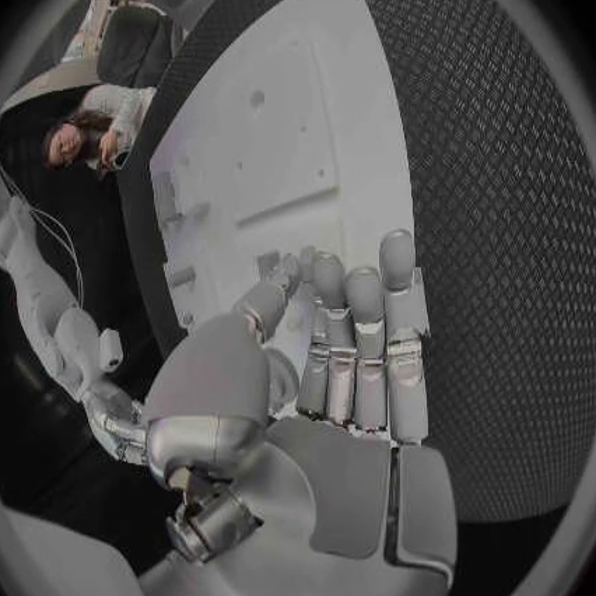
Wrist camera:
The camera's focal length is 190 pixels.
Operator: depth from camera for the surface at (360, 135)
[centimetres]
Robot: 11.3 cm
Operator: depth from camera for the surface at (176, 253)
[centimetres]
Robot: 26.7 cm
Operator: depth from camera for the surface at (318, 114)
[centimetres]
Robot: 11.5 cm
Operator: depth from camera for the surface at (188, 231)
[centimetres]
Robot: 23.6 cm
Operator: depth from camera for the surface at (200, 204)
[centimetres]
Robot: 19.9 cm
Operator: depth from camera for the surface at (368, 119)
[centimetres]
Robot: 10.7 cm
